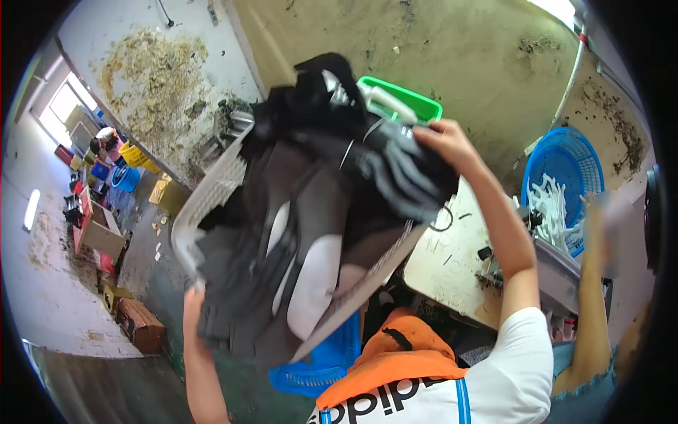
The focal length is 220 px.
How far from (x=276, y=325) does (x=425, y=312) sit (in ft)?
3.97

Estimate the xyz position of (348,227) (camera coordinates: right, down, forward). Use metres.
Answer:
(0.030, 0.013, 0.338)

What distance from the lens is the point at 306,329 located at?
12.03 inches

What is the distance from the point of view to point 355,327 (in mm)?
892

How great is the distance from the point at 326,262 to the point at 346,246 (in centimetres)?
4.4

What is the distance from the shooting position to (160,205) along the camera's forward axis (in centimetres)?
181.2

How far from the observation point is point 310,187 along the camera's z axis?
12.42 inches

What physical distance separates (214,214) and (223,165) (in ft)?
0.38

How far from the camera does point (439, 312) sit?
1125 millimetres

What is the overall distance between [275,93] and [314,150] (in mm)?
154

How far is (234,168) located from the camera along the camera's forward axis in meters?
0.40

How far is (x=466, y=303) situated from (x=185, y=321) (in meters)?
0.77

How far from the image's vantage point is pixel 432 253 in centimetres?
67.3

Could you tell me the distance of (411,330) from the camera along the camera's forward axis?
53.1cm

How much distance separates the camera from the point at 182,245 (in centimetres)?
36.0

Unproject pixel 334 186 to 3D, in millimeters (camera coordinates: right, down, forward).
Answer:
(6, -48, 322)

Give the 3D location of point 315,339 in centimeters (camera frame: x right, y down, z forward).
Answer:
(-2.3, 19.7, 31.4)

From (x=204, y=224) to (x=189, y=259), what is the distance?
93 millimetres
